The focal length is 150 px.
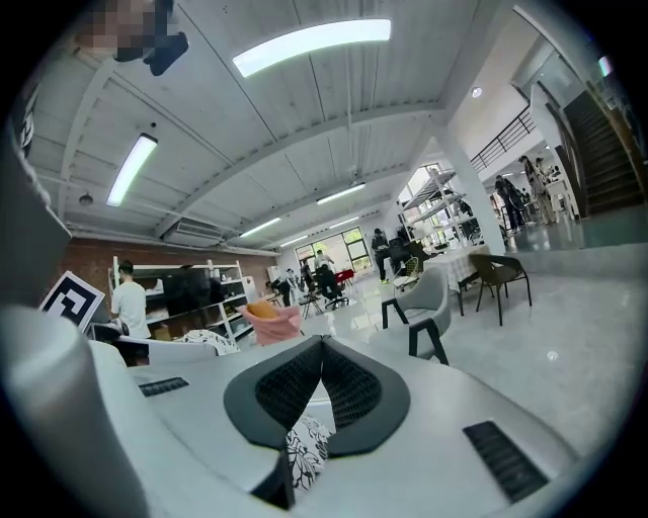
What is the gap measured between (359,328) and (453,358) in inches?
52.20

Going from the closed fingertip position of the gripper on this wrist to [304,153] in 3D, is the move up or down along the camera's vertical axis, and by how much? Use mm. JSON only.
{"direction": "up", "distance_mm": 1755}

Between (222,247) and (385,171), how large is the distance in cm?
480.9

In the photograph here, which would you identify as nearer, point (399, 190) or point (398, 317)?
point (398, 317)

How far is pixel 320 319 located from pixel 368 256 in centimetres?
258.7

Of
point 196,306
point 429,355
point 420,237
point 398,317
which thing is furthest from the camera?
point 420,237

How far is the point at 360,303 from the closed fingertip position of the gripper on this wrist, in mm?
3432

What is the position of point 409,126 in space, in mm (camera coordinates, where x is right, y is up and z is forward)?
(1487, 2338, 2008)

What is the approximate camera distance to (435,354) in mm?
555

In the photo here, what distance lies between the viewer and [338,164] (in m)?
2.731

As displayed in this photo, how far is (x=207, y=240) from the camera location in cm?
317.3

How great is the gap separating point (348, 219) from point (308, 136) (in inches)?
129.98

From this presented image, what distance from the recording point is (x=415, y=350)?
0.543m

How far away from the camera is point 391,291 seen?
10.701 feet

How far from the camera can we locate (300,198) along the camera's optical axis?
3620mm

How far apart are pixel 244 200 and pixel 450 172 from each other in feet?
12.675

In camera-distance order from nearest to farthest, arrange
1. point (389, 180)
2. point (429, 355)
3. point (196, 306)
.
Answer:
point (429, 355) < point (196, 306) < point (389, 180)

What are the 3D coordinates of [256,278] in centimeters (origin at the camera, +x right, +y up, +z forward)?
(-234.4, -68.3, 493.1)

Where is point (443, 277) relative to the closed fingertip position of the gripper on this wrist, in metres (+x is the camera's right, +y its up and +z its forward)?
(0.593, -0.041, 0.539)

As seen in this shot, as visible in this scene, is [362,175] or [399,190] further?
[399,190]

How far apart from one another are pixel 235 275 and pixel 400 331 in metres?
4.138

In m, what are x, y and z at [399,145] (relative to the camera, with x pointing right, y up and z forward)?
(1.500, 2.311, 2.515)

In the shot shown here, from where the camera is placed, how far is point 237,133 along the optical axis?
138.9 cm

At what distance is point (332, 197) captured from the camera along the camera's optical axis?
3.301 metres

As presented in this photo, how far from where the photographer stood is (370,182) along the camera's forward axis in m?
3.505

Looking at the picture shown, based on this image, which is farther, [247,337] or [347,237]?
[347,237]

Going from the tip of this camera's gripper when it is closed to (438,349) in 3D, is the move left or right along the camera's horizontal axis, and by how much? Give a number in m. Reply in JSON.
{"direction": "right", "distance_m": 0.514}
